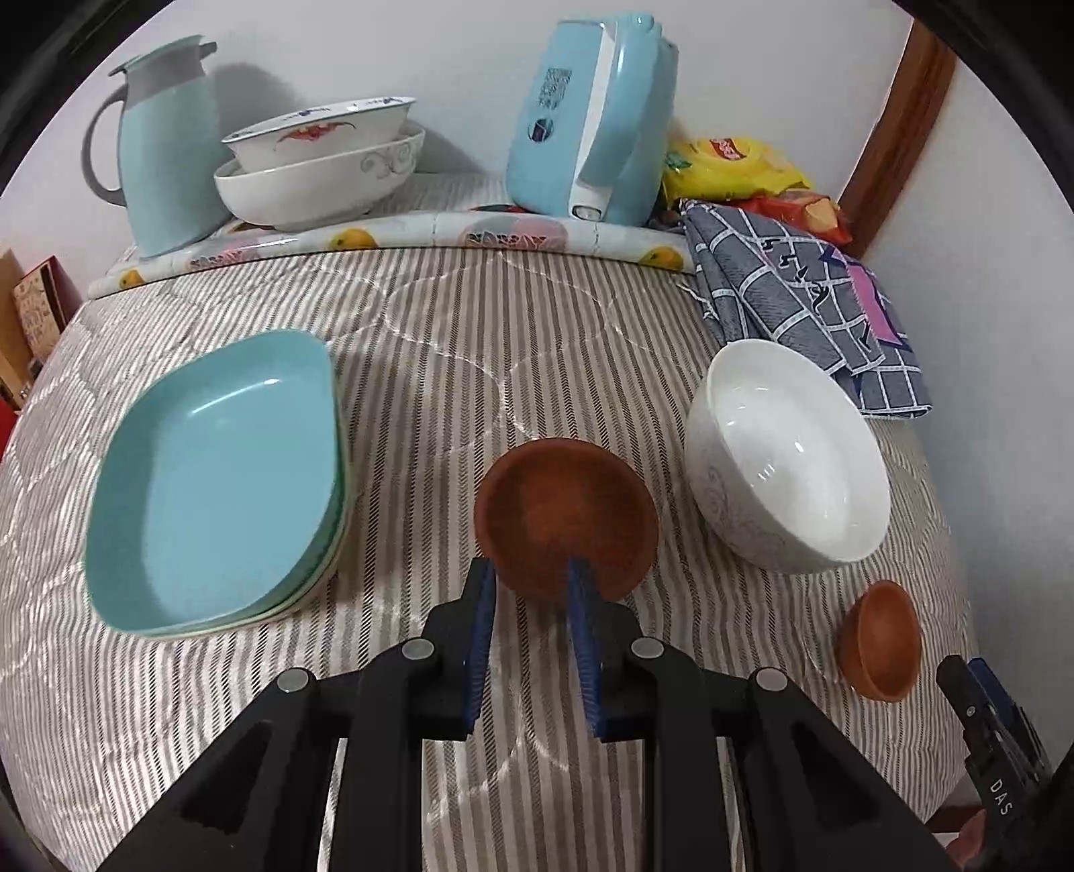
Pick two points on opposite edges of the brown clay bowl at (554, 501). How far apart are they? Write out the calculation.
Actual size ≈ 7.3 cm
Edge pixels: (475, 526), (656, 513)
Size in pixels = √((656 - 475)² + (526 - 513)²) = 181 px
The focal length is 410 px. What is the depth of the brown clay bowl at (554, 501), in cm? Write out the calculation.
Distance = focal length × actual size / size in pixels = 410 × 7.3 / 181 = 16.5 cm
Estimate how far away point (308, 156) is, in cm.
20.7
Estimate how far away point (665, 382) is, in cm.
24.4
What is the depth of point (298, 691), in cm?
6.2
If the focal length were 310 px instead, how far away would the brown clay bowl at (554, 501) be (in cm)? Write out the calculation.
Distance = focal length × actual size / size in pixels = 310 × 7.3 / 181 = 12.5 cm
